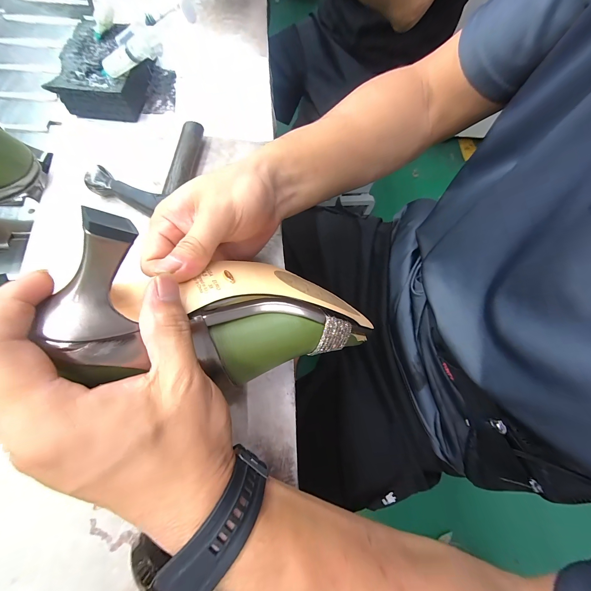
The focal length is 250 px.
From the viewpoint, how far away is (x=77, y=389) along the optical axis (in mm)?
113

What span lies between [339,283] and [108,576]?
39.4 cm

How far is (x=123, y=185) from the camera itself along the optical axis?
25.8 centimetres

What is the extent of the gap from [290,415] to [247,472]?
0.083m

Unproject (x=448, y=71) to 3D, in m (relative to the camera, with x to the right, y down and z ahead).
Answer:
(0.149, -0.218, 0.245)

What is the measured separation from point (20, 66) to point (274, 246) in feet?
1.763

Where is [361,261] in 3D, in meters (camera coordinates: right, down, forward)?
(0.114, -0.059, 0.436)

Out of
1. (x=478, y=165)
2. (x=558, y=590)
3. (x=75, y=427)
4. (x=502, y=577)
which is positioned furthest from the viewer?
(x=478, y=165)

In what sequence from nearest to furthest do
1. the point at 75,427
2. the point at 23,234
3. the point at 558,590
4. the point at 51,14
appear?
the point at 75,427 < the point at 558,590 < the point at 23,234 < the point at 51,14

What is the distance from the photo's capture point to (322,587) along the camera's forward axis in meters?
0.122

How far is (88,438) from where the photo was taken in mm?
104

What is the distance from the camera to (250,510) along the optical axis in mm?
129

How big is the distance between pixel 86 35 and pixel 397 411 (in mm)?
630

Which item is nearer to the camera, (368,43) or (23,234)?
(23,234)

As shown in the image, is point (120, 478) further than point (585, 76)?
No

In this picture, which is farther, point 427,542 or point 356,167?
point 356,167

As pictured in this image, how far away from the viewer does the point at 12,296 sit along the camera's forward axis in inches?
4.51

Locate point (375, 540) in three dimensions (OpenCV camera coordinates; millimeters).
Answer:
(51, 157, 160)

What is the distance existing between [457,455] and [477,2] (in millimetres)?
1360

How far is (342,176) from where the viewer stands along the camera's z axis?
263mm

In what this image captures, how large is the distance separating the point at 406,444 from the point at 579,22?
426 millimetres

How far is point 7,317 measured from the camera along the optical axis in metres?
0.110

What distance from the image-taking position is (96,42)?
1.010 feet
